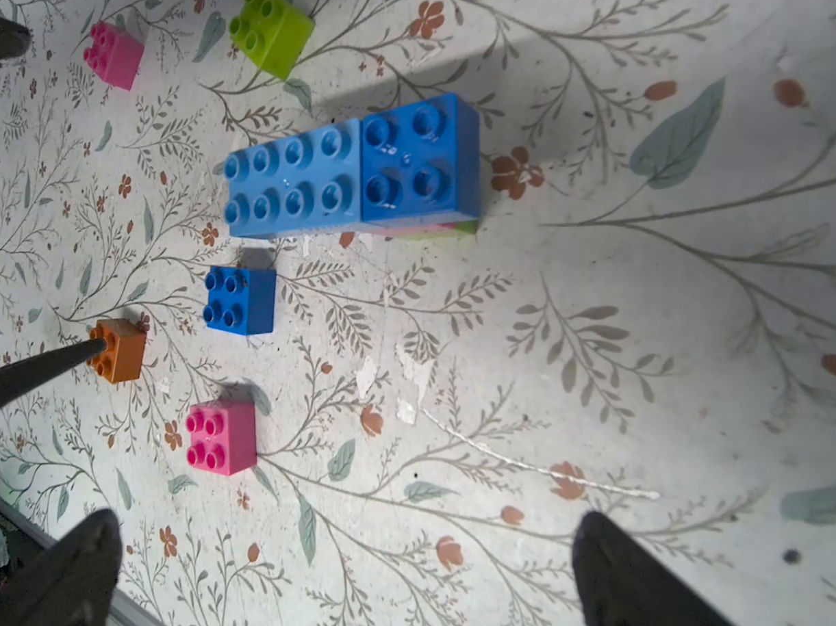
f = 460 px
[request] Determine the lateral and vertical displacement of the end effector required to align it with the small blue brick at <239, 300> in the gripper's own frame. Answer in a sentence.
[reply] The alignment correction needed for the small blue brick at <239, 300> in the gripper's frame is 2.3 inches to the left and 1.1 inches down.
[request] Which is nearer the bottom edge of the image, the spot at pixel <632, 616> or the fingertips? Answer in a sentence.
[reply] The spot at pixel <632, 616> is closer to the bottom edge than the fingertips.
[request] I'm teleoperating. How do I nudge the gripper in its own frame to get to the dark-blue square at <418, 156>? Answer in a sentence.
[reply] Using the gripper's own axes, the move from the fingertips to the dark-blue square at <418, 156> is 0.7 inches to the right, 2.2 inches up and 2.9 inches forward.
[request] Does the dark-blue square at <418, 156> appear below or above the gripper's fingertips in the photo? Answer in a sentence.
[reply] In the photo, the dark-blue square at <418, 156> is above the gripper's fingertips.
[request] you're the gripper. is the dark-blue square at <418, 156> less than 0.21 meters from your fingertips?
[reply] Yes.
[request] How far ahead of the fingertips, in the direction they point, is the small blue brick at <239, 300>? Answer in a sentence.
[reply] The forward distance from the fingertips along the approach axis to the small blue brick at <239, 300> is 5.5 inches.
